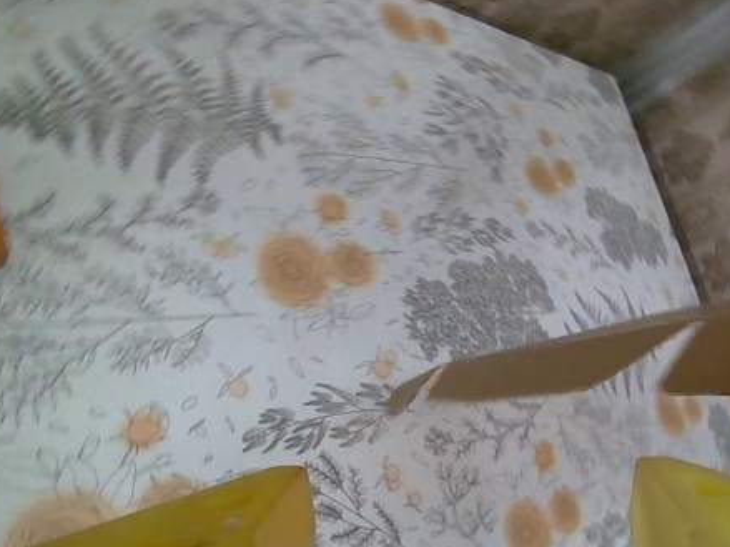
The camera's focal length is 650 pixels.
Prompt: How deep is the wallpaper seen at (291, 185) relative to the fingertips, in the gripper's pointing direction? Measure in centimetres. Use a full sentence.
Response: The along-axis distance from the fingertips to the wallpaper seen at (291, 185) works out to 30.8 centimetres.

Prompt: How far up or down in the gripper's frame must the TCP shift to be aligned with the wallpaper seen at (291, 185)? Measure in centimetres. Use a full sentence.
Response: The gripper's vertical error to the wallpaper seen at (291, 185), expressed in its own frame, is 6.3 centimetres down.

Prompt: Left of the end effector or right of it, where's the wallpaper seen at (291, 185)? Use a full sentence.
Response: The wallpaper seen at (291, 185) is positioned to the gripper's left.

